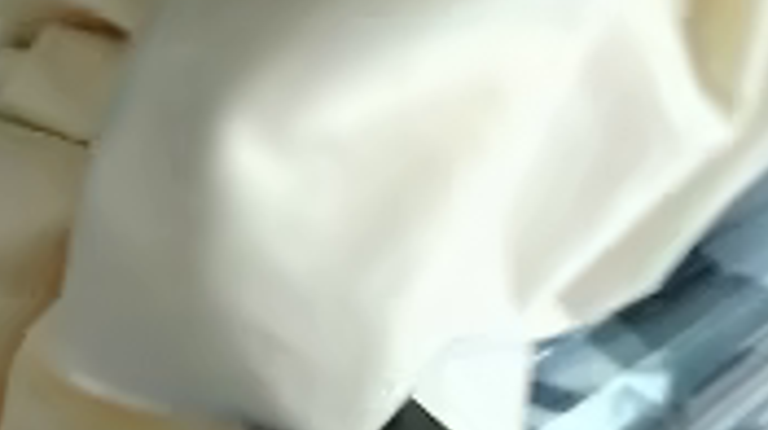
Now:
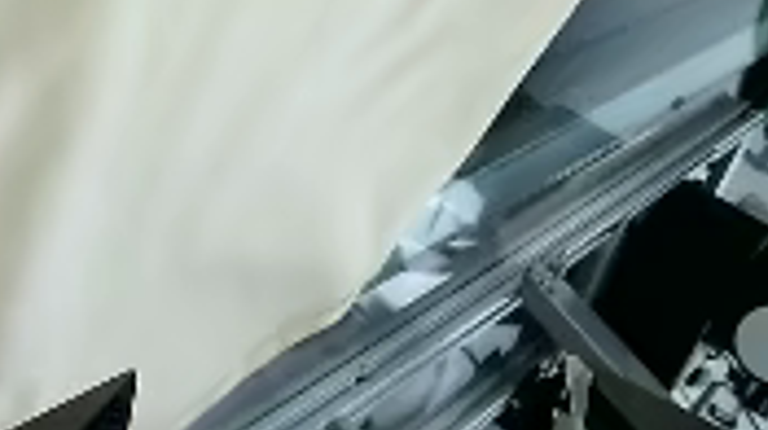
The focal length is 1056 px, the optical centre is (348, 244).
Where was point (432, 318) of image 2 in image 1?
out of view
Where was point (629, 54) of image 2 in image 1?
out of view
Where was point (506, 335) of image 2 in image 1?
out of view
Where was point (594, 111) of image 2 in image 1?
out of view
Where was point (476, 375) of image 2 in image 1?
out of view
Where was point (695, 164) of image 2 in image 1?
out of view
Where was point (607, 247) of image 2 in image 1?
out of view
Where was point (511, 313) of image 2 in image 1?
out of view
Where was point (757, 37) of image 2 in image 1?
out of view
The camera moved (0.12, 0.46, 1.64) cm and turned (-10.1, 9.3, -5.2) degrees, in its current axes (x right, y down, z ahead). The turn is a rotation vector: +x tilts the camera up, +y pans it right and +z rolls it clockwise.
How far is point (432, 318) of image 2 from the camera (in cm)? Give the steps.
Same point in image 1: out of view, so can't triangulate
Depth ≈ 54.4 cm
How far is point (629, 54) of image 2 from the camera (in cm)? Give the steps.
Same point in image 1: out of view, so can't triangulate
Depth ≈ 58.7 cm
